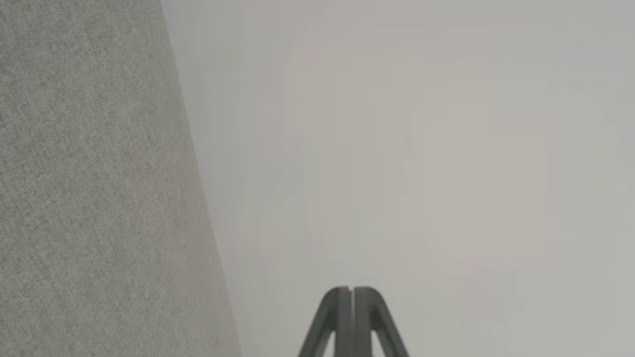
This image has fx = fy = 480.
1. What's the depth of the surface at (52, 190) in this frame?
approximately 0.217 meters
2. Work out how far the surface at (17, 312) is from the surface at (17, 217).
approximately 0.037 meters
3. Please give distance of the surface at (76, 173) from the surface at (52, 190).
approximately 0.022 meters
